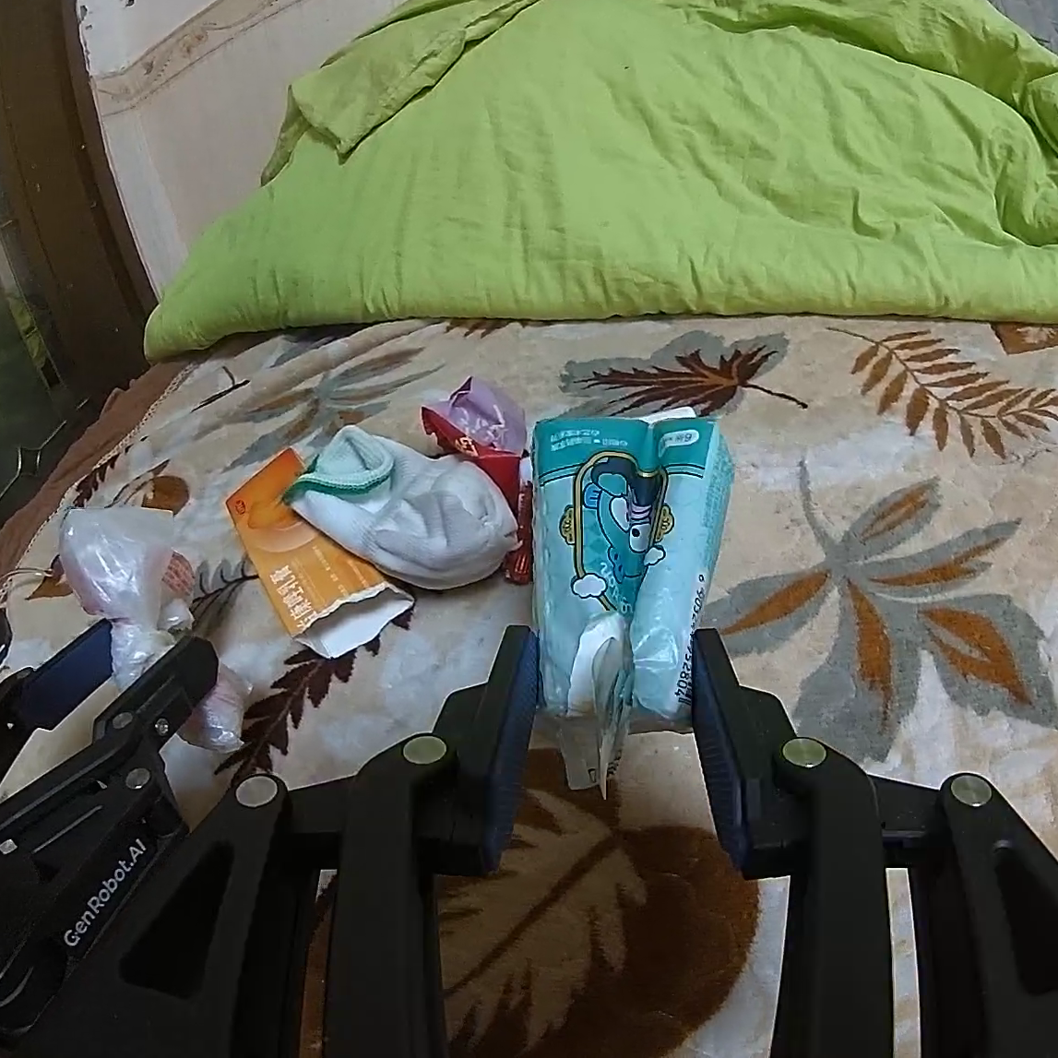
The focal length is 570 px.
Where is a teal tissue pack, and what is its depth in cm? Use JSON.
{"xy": [625, 542], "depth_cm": 12.5}
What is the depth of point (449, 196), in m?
0.420
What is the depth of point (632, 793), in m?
0.161
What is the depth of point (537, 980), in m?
0.113
